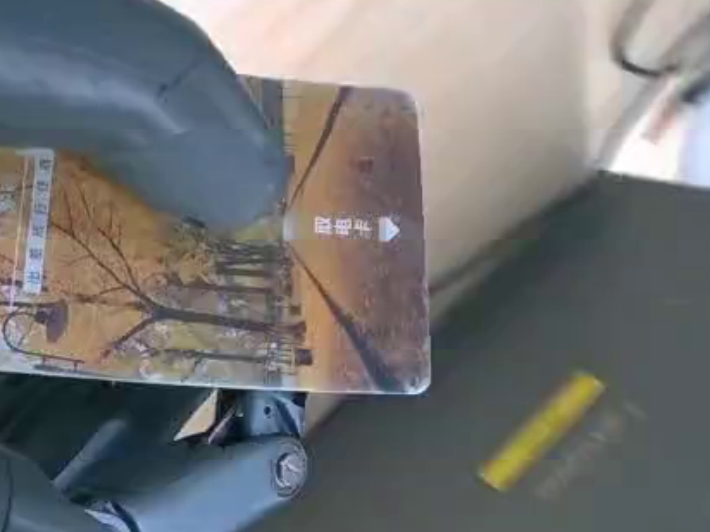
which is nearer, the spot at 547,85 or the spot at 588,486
Pretty sure it's the spot at 588,486.

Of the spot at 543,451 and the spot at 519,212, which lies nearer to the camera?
The closer one is the spot at 543,451.

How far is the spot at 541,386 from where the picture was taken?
It's about 37.8 cm away.

